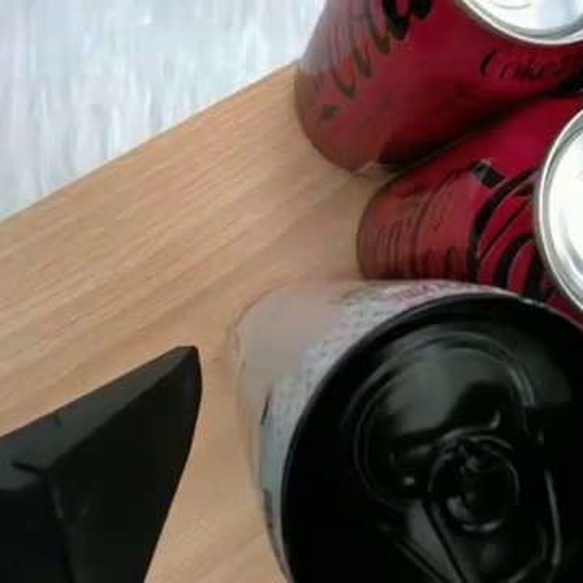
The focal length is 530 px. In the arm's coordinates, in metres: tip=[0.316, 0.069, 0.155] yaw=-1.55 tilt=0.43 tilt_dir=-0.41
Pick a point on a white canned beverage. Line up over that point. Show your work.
White canned beverage: pixel (449, 438)
Going straight down, the gripper lands at: (386, 379)
Gap right in the picture ~ -0.001 m
Gap up in the picture ~ -0.004 m
Picture right, in the arm's axes = (cos(yaw), sin(yaw)) = (cos(-1.55), sin(-1.55)) = (0.021, -1.000)
Picture up, in the arm's axes = (-sin(yaw), cos(yaw)) = (1.000, 0.021)
Move = gap right * picture right + gap up * picture up = -0.001 * (0.021, -1.000) + (-0.004) * (1.000, 0.021) = (-0.004, 0.001) m
New position = tip + move = (0.316, 0.069) + (-0.004, 0.001) = (0.312, 0.070) m
Length of the move = sqrt((-0.004)**2 + 0.001**2) = 0.004 m
Lined up to begin with (within 0.02 m)? 0.004 < 0.02, so yes
